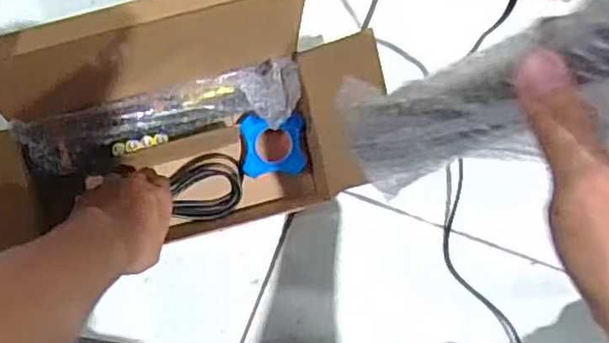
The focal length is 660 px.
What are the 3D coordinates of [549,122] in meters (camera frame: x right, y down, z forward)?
(0.099, -0.019, 0.313)

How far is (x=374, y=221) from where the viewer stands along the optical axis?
2.324 feet

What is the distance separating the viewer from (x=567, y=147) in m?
0.305

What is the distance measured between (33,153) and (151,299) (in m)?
0.199

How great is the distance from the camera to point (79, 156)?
603 millimetres

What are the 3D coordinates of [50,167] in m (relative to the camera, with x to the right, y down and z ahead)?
(-0.242, -0.006, 0.600)

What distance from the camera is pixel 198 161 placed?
26.52 inches

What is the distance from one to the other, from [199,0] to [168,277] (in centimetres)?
31.0

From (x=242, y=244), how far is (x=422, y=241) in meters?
0.186

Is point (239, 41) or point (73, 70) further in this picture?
point (239, 41)

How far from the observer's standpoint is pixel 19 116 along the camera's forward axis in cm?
56.6

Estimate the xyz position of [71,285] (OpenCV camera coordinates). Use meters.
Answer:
(-0.129, 0.063, 0.348)

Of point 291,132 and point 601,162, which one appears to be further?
point 291,132

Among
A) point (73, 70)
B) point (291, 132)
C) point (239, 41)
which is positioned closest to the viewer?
point (73, 70)

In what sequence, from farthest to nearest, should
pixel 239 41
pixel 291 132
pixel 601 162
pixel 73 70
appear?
1. pixel 291 132
2. pixel 239 41
3. pixel 73 70
4. pixel 601 162

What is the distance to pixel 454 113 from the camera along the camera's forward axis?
0.385m

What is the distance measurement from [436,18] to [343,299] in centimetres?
29.3

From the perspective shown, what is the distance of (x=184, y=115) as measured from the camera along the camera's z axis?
1.995 ft

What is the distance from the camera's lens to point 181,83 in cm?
60.0

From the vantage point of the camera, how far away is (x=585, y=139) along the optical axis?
0.995 ft

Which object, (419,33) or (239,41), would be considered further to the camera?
(419,33)

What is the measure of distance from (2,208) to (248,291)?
0.271m
